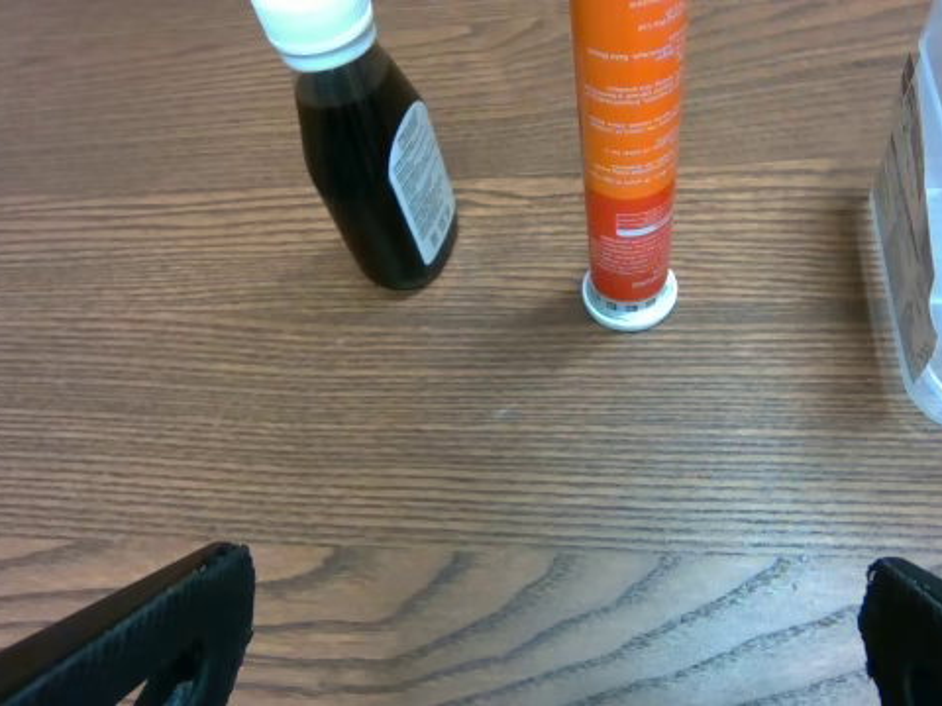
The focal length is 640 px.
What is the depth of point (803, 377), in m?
0.21
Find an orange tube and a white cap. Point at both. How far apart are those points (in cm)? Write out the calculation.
Orange tube: at (628, 32), depth ≈ 13.7 cm
White cap: at (293, 30), depth ≈ 16.7 cm
Offset across the image ≈ 8.7 cm
Depth offset = 16.7 − 13.7 = 3.0 cm
Distance = √(offset across the image² + depth offset²) = √(8.7² + 3.0²) = 9.2 cm
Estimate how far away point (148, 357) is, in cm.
24.5
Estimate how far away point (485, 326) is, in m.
0.24
